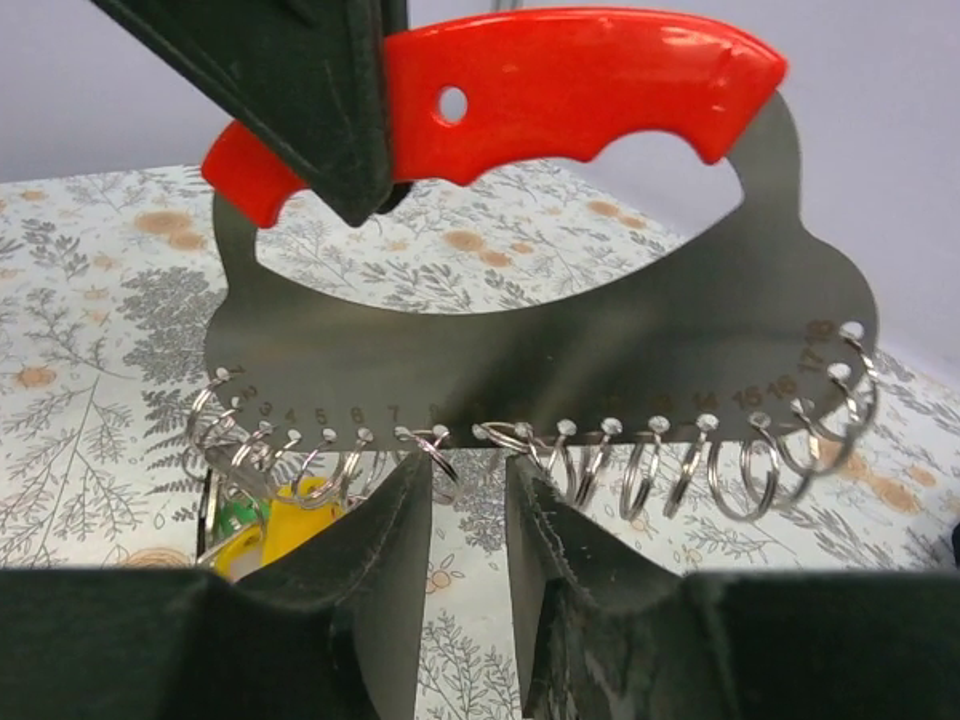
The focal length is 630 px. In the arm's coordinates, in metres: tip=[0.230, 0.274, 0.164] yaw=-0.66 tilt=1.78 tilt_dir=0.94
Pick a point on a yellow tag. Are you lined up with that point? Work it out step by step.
Yellow tag: pixel (295, 524)
Where the gripper would land if lowered straight down: (466, 469)
Gap right in the picture ~ -0.043 m
Gap up in the picture ~ 0.005 m, ignoring height (the point only appears below the landing spot because of the viewpoint)
Picture right, in the arm's axes = (cos(yaw), sin(yaw)) = (cos(-0.66), sin(-0.66)) = (0.790, -0.613)
Picture up, in the arm's axes = (-sin(yaw), cos(yaw)) = (0.613, 0.790)
Move = gap right * picture right + gap up * picture up = -0.043 * (0.790, -0.613) + 0.005 * (0.613, 0.790) = (-0.031, 0.030) m
Goal = tip + move = (0.230, 0.274) + (-0.031, 0.030) = (0.199, 0.304) m
Distance to move = sqrt((-0.031)**2 + 0.030**2) = 0.043 m
Lined up (within 0.02 m)? 0.043 >= 0.02, so no
